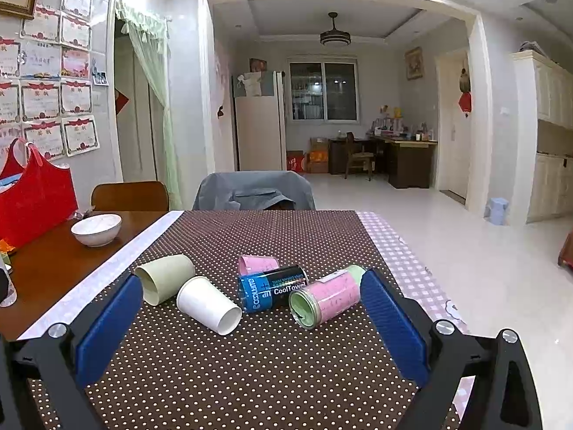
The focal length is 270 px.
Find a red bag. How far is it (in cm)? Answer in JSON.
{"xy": [40, 201], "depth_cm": 77.5}
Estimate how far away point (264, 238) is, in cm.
71.3
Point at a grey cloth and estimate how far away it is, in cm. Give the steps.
Position in the image: (239, 190)
Endpoints: (198, 191), (311, 190)
Apparent size = √((311 - 198)² + (191 - 190)²) = 113 px
True size ≈ 49.1 cm
Distance = focal length · true size / apparent size = 270 · 49.1 / 113 = 117.3 cm
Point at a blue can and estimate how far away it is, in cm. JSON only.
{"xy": [263, 290], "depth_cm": 40.8}
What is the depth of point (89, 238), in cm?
65.8
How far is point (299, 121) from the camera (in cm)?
498.8
